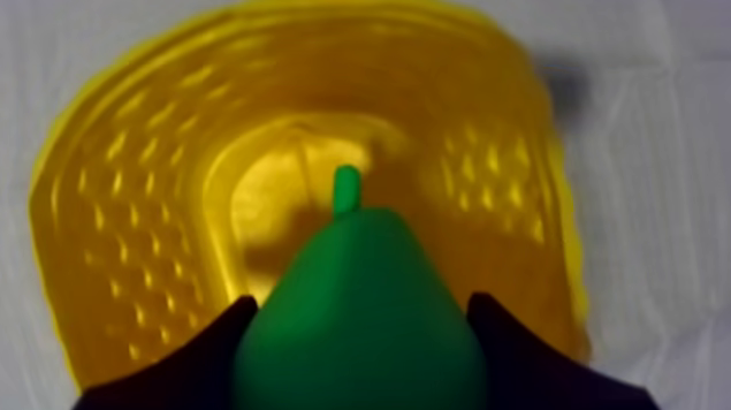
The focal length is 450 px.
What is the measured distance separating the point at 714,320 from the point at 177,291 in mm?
322

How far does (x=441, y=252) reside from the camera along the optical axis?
217 millimetres

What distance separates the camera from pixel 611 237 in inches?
8.77

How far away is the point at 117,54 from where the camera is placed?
226mm

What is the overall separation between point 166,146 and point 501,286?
0.158 meters

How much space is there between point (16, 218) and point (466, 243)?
0.279 meters

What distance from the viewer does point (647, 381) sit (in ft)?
0.737

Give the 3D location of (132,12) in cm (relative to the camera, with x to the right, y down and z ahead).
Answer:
(-14.1, -11.6, 22.6)

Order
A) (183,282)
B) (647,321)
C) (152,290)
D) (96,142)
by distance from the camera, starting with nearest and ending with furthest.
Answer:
(96,142) → (152,290) → (183,282) → (647,321)

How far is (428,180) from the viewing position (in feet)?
0.708

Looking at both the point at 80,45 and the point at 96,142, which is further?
the point at 80,45

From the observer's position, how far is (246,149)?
0.220m

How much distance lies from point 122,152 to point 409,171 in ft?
0.435

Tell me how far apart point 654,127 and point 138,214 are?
276 mm

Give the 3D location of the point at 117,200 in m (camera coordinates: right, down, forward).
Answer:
(-0.101, -0.002, 0.163)

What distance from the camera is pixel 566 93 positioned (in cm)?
22.1

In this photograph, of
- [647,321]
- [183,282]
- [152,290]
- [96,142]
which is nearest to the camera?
[96,142]

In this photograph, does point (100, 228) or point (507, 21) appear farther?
point (507, 21)

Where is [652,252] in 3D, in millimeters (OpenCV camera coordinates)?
(168, 28, 222)

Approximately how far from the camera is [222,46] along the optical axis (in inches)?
5.60

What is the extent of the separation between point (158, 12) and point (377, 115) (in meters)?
0.146

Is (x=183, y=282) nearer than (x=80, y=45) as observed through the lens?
Yes

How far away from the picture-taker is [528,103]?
0.429ft
